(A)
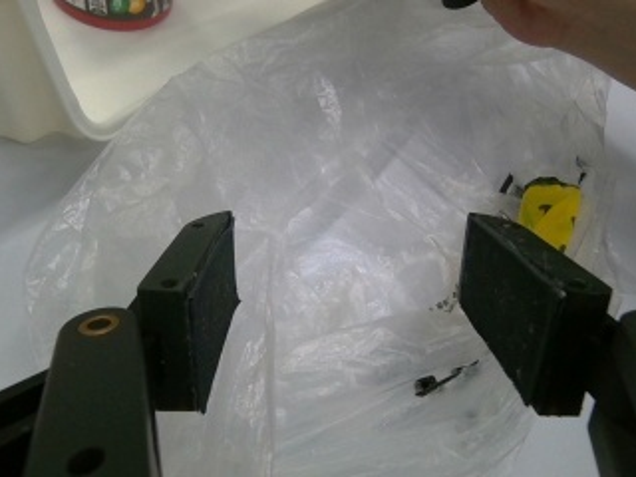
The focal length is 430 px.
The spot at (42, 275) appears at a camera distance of 16 centimeters.
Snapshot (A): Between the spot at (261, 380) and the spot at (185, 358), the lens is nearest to the spot at (185, 358).
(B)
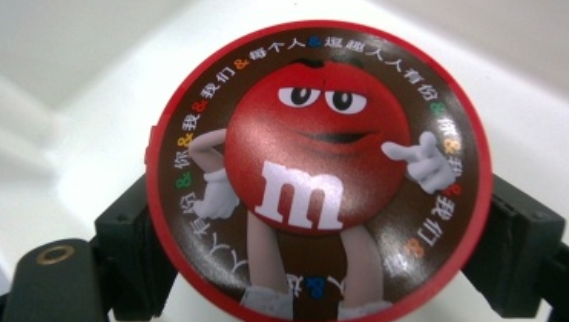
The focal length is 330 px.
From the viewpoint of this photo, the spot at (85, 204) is 15 centimeters away.
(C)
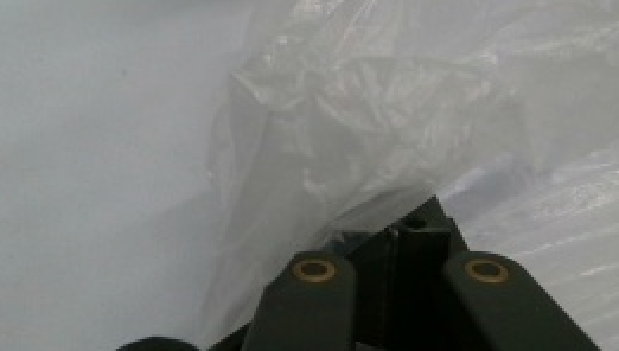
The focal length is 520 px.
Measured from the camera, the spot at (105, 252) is 10 centimeters away.
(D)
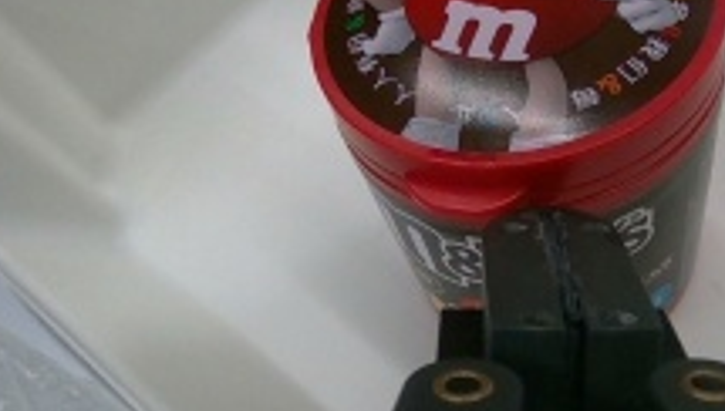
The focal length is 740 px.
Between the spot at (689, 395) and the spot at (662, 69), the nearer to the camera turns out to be the spot at (689, 395).
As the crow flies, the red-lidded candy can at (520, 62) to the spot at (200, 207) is 13 centimeters.
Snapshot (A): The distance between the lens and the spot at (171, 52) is 24 centimeters.
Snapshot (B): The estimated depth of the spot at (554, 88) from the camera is 14 centimeters.
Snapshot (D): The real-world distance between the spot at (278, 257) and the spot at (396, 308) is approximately 4 centimeters.
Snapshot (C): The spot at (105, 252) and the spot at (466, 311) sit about 7 centimeters from each other.
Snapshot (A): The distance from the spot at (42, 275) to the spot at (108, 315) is 11 centimeters.
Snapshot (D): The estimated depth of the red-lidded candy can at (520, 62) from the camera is 10 centimeters.
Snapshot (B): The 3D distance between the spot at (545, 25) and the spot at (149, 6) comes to 18 centimeters.
